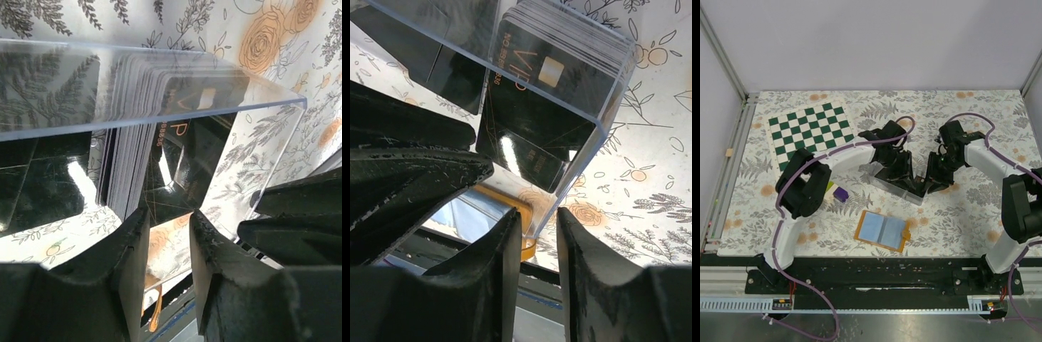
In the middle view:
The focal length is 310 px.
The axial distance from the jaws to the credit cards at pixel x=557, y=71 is 1.6 centimetres.
